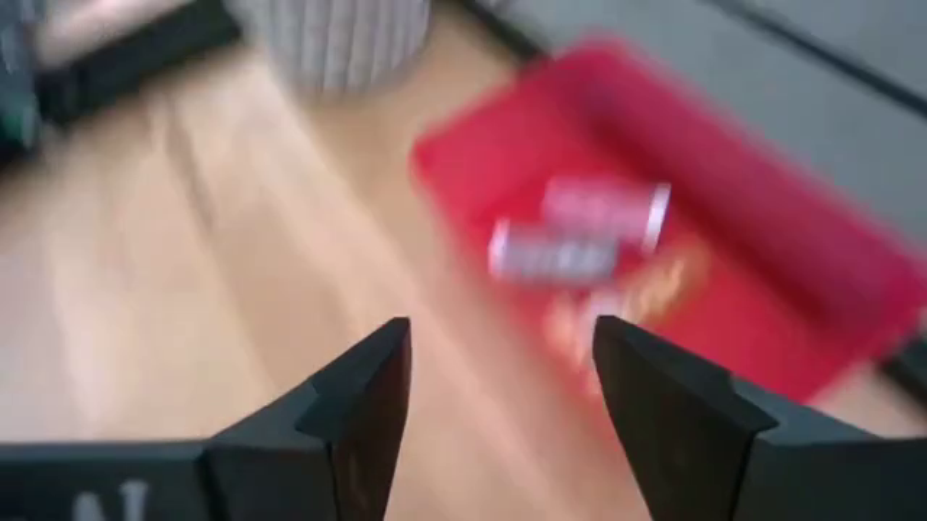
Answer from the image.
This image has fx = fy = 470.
left or right from the fingertips to the orange bottle at column 636, row 303 = right
forward reach from the gripper tips to the orange bottle at column 636, row 303 (centimeters) = 10.8
